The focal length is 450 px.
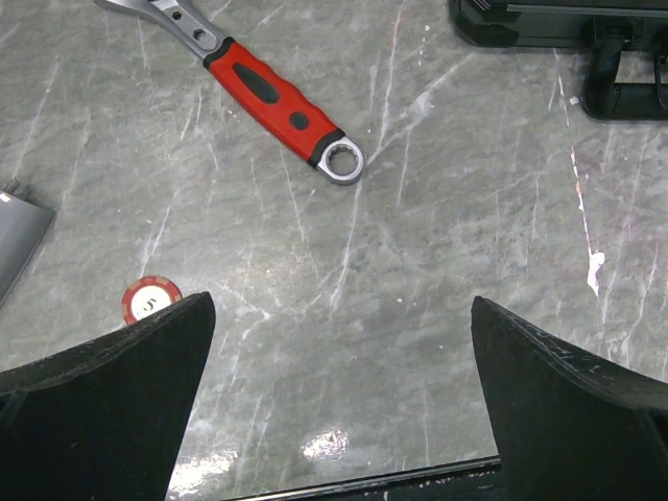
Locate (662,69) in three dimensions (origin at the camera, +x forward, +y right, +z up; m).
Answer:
(0.322, 0.247, 0.136)

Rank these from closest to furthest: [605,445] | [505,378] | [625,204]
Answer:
[605,445], [505,378], [625,204]

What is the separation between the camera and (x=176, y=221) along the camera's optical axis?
0.321 m

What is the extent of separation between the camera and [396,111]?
13.19 inches

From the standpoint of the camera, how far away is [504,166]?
13.13 inches

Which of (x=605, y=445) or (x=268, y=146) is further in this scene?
(x=268, y=146)

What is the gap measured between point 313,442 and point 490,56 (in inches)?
12.37

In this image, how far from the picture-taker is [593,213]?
0.332 metres

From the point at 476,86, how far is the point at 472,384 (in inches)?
8.80

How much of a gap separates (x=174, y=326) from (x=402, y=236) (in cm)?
22.7

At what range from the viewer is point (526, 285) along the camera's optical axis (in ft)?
1.064

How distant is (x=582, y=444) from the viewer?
7.3cm

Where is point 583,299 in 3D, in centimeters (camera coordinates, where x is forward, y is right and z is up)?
(32.5, 18.7, -3.6)

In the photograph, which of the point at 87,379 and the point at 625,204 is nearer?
the point at 87,379

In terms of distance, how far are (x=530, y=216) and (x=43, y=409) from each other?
1.071 feet

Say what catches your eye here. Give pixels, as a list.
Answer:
- red chip (152, 300)

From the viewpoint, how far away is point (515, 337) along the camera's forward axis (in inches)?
4.17

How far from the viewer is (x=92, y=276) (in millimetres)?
315
